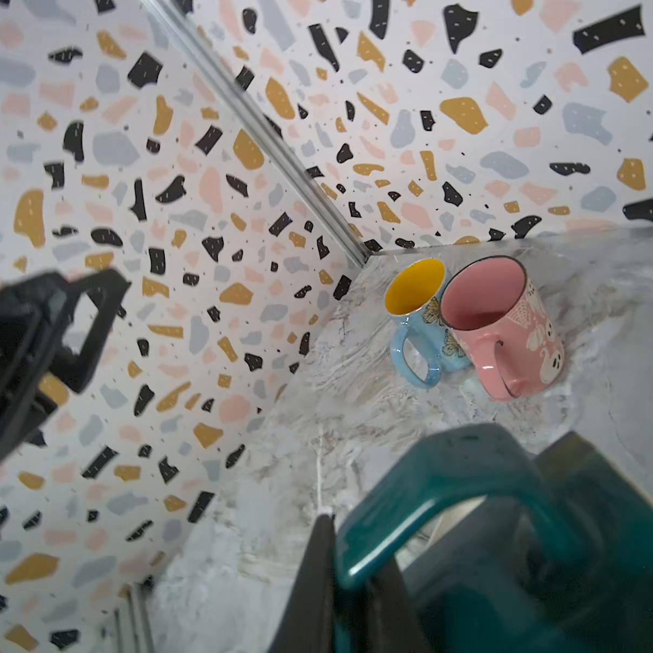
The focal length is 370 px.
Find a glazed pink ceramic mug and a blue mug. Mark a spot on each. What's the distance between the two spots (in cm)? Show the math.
Glazed pink ceramic mug: pixel (488, 302), depth ≈ 37.9 cm
Blue mug: pixel (416, 289), depth ≈ 46.2 cm
Gap in the image plane ≈ 6.3 cm
Depth gap = 46.2 - 37.9 = 8.3 cm
Distance = √(gap in the image plane² + depth gap²) = √(6.3² + 8.3²) = 10.4 cm
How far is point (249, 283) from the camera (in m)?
0.727
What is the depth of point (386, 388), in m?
0.524
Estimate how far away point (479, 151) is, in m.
0.482
